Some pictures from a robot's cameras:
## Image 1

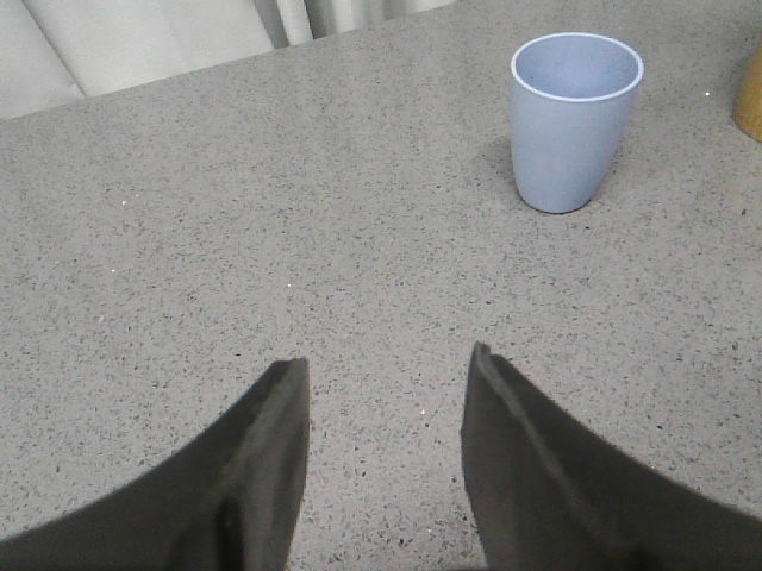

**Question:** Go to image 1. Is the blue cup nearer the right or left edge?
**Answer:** Right

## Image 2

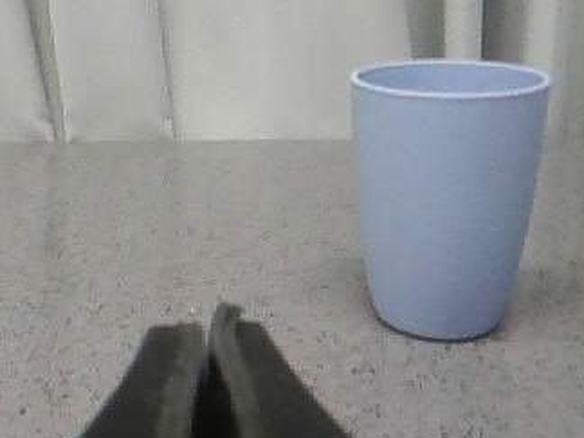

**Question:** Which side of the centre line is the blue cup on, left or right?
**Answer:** Right

